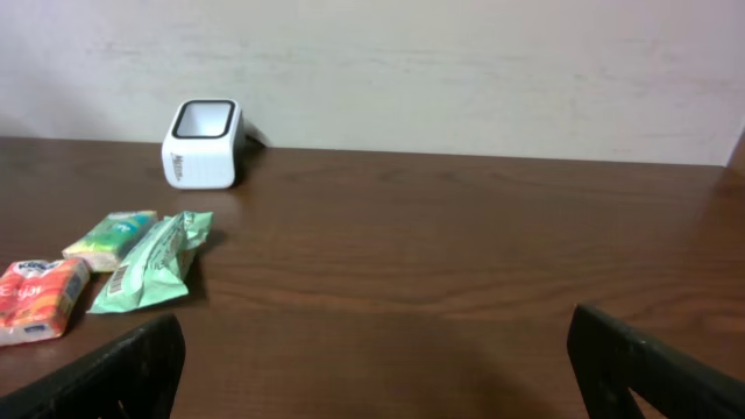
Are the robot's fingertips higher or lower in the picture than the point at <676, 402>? higher
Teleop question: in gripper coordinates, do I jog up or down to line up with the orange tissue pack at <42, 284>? down
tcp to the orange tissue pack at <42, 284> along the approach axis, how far 6.7 inches
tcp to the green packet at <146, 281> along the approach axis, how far 6.8 inches
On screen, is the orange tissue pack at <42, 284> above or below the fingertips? above
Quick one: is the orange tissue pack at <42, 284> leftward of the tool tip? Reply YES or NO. YES
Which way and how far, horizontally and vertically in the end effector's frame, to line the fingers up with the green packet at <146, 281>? left by 7.0 inches and down by 4.2 inches
